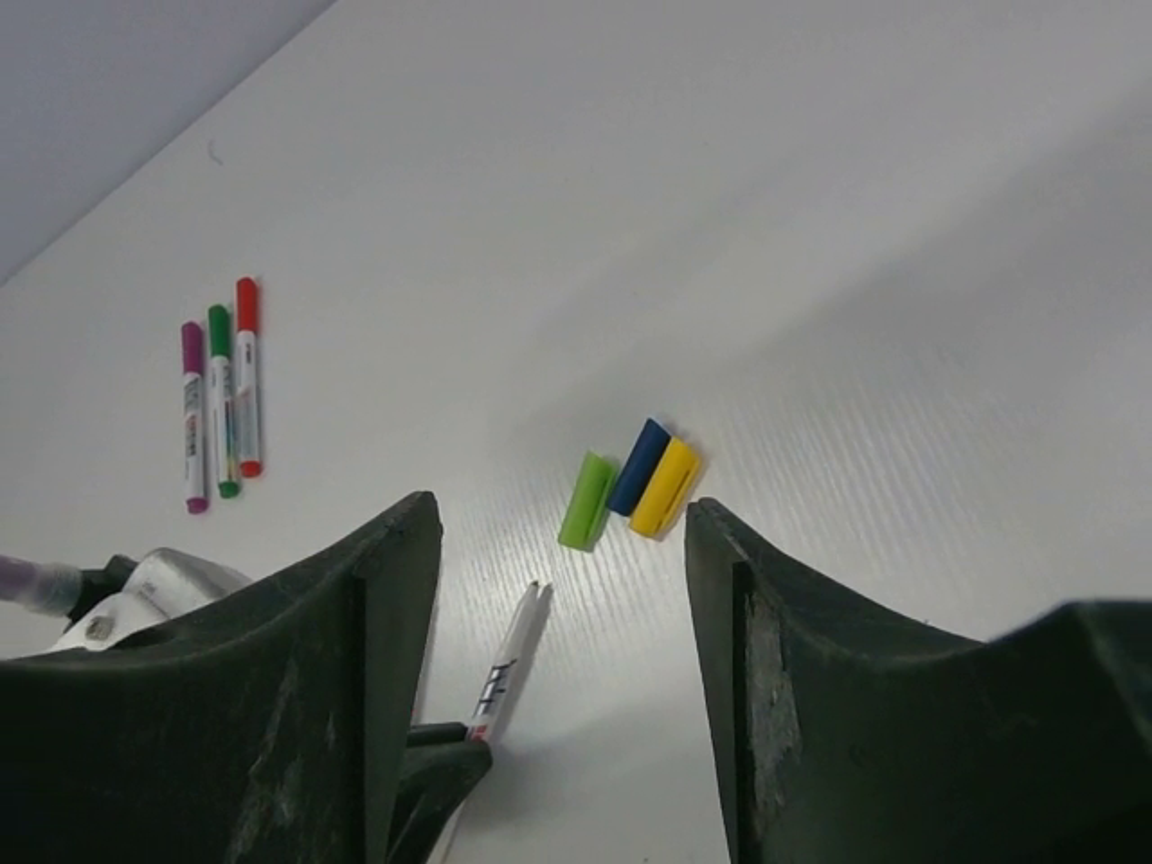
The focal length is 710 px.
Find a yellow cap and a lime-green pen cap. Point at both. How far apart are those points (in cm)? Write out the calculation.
Yellow cap: pixel (677, 468), depth ≈ 28.6 cm
Lime-green pen cap: pixel (585, 513), depth ≈ 30.1 cm
Difference in the image plane ≈ 4.2 cm
Depth difference = 30.1 − 28.6 = 1.5 cm
Total distance = √(difference in the image plane² + depth difference²) = √(4.2² + 1.5²) = 4.5 cm
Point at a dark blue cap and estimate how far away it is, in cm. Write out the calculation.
Pixel: (654, 440)
Opposite edges: (618, 511), (659, 428)
Size in pixels = √((659 − 618)² + (511 − 428)²) = 93 px
Physical size ≈ 3.9 cm
Depth = focal length × physical size / size in pixels = 710 × 3.9 / 93 = 29.8 cm
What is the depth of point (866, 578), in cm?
24.9
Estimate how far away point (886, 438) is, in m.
0.26
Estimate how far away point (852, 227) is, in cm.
28.8
